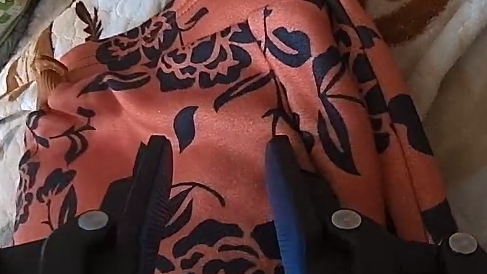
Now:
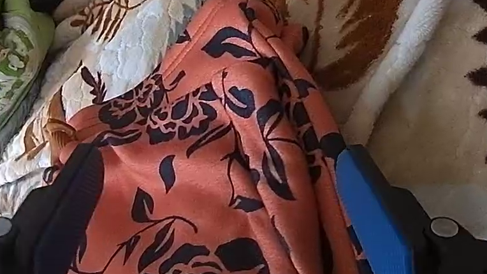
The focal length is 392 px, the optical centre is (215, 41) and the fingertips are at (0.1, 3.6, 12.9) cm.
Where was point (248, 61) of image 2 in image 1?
out of view
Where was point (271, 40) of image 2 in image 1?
out of view
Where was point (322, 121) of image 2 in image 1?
[389, 79]
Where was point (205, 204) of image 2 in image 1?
[236, 171]
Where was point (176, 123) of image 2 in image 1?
[197, 68]
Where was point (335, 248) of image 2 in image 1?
[406, 236]
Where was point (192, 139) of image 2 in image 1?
[219, 89]
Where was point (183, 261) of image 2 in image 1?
[207, 242]
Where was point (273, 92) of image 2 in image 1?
[330, 37]
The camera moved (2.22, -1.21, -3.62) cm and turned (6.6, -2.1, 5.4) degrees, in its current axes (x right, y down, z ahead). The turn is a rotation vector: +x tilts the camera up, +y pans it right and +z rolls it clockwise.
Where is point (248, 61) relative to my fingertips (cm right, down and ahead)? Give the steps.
Match in image 1: out of view, so can't triangulate
Estimated depth ≈ 18.9 cm
Right of the camera = (x - centre x) × depth / focal length = (248 - 215) × 18.9 / 392 = 1.6 cm
Down from the camera = (y - centre y) × depth / focal length = (61 - 41) × 18.9 / 392 = 1.0 cm
Offset = (right, down, depth) - fingertips = (1.6, 1.0, 18.9) - (0.1, 3.6, 12.9) = (1.5, -2.6, 6.0) cm
Would closing now pinch that exact spot? no
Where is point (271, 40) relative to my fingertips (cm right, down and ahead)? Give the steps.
Match in image 1: out of view, so can't triangulate
Estimated depth ≈ 19.0 cm
Right of the camera = (x - centre x) × depth / focal length = (271 - 215) × 19.0 / 392 = 2.7 cm
Down from the camera = (y - centre y) × depth / focal length = (40 - 41) × 19.0 / 392 = 0.0 cm
Offset = (right, down, depth) - fingertips = (2.7, 0.0, 19.0) - (0.1, 3.6, 12.9) = (2.6, -3.6, 6.1) cm
Would closing now pinch that exact spot? no
